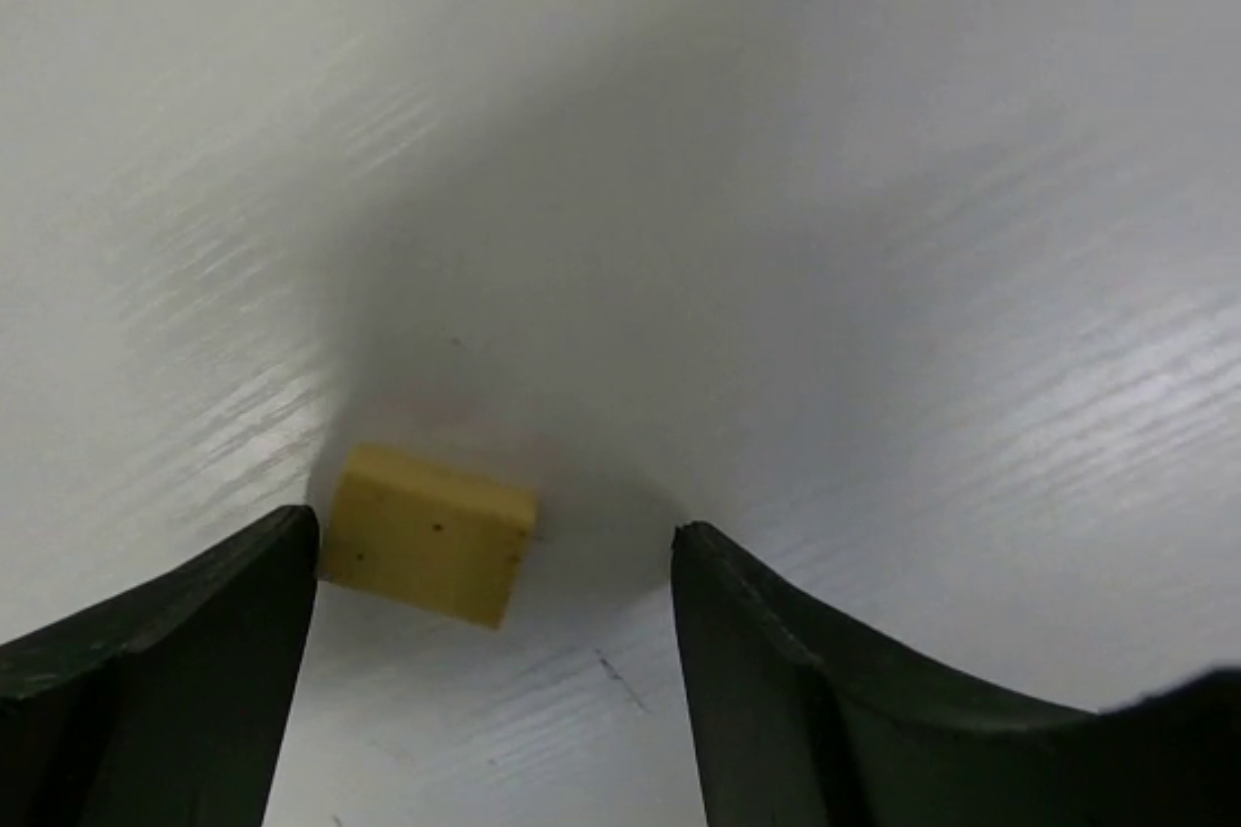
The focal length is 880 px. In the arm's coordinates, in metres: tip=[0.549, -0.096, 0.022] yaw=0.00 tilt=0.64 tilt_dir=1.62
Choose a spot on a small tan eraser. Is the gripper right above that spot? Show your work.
Small tan eraser: at (428, 535)
Going straight down, the gripper lands at: (489, 535)
Gap right in the image ≈ -0.010 m
Gap up in the image ≈ 0.003 m
Image right, in the arm's axes = (cos(yaw), sin(yaw)) = (cos(0.00), sin(0.00)) = (1.000, 0.000)
Image up, in the arm's axes = (-sin(yaw), cos(yaw)) = (0.000, 1.000)
Move = gap right * image right + gap up * image up = -0.010 * (1.000, 0.000) + 0.003 * (0.000, 1.000) = (-0.010, 0.003) m
Target = tip + move = (0.549, -0.096) + (-0.010, 0.003) = (0.539, -0.093) m
Distance to move = sqrt((-0.010)^2 + 0.003^2) = 0.010 m
Lined up (within 0.02 m)? 0.010 < 0.02, so yes
